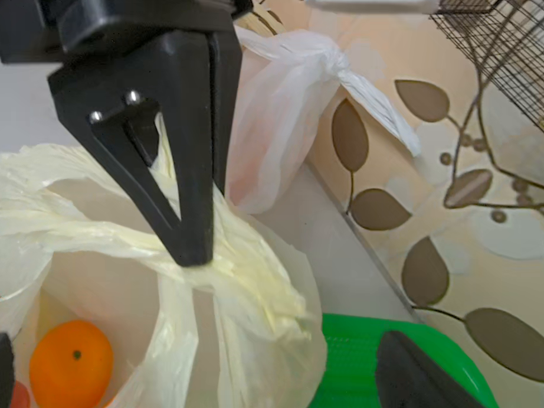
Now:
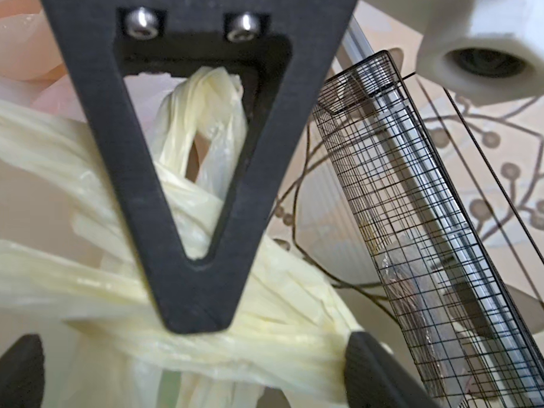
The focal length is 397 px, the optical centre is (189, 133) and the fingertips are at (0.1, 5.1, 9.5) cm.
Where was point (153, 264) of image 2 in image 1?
[156, 229]
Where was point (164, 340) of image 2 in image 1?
[176, 269]
